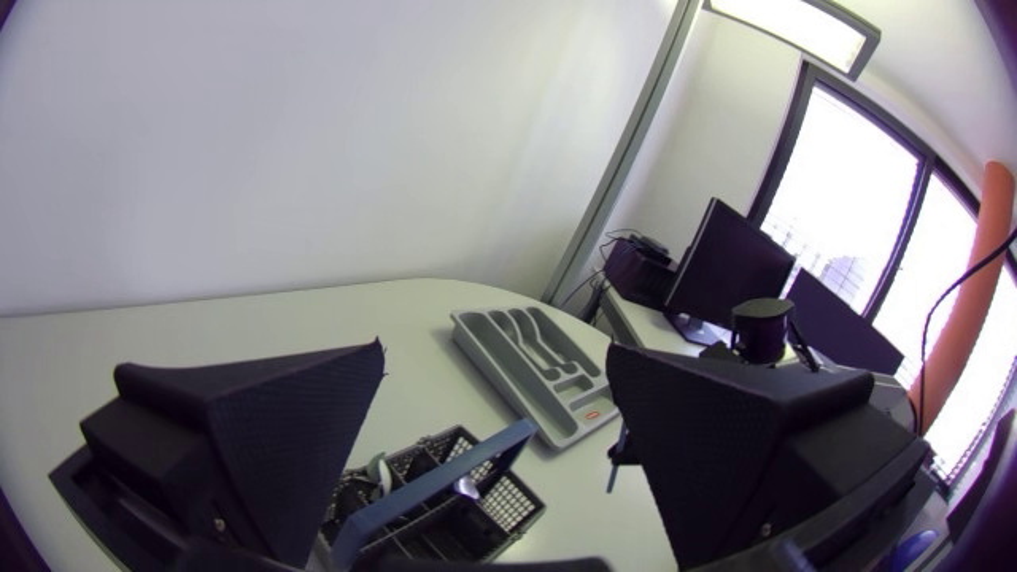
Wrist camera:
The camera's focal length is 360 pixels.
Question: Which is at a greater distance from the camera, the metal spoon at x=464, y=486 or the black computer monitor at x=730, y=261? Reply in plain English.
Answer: The black computer monitor is the more distant one.

